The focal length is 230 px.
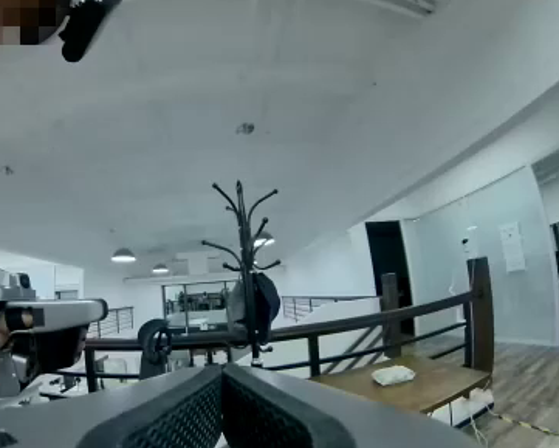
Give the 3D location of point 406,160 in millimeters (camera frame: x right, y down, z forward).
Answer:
(1450, -725, 2618)

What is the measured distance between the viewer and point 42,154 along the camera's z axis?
7.411 feet

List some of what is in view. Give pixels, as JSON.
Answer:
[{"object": "dark railing", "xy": [406, 321]}, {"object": "coat stand", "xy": [245, 258]}, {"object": "wooden table", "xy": [425, 391]}]

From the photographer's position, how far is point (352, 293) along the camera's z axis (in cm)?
440.2

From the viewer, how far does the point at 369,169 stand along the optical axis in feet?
10.780

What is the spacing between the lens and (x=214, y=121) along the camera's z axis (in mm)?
3057

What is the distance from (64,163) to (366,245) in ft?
17.541

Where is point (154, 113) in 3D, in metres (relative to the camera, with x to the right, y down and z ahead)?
(-1.523, -1.459, 2.598)

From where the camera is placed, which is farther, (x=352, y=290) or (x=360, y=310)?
(x=352, y=290)

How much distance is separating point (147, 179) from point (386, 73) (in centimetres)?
391.1

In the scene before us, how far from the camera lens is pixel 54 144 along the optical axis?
2.259m

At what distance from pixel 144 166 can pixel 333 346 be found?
3.884 meters

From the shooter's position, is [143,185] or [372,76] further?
[143,185]

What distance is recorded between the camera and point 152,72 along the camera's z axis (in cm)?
209.4

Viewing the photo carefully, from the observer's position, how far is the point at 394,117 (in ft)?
8.830

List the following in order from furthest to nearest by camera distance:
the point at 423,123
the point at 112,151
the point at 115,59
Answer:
the point at 112,151 → the point at 423,123 → the point at 115,59

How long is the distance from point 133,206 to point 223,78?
330.8cm

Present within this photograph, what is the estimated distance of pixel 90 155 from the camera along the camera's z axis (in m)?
2.735
